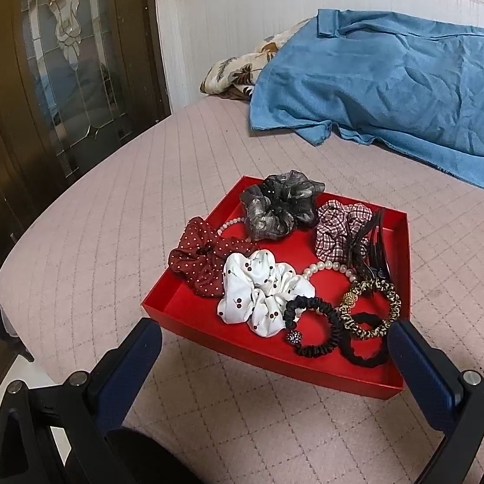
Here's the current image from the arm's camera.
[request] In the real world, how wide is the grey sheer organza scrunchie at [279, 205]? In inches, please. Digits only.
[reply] 3.4
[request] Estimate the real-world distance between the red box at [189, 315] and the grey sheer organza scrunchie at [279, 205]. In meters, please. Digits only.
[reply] 0.161
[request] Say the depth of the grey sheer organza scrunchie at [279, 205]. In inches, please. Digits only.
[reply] 12.4
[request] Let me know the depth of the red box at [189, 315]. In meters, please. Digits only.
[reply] 0.249
